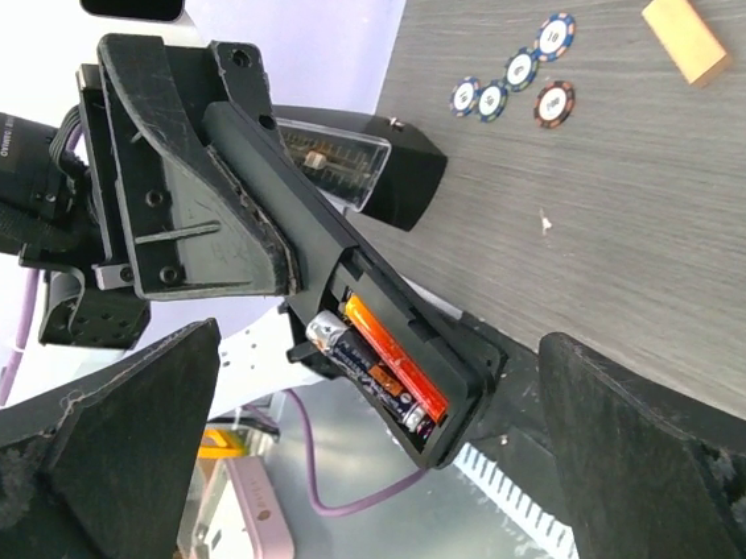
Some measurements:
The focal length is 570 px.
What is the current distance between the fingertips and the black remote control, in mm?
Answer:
12 millimetres
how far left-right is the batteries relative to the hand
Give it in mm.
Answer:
3 millimetres right
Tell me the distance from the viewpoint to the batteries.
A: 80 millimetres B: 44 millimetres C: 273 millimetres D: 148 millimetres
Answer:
D
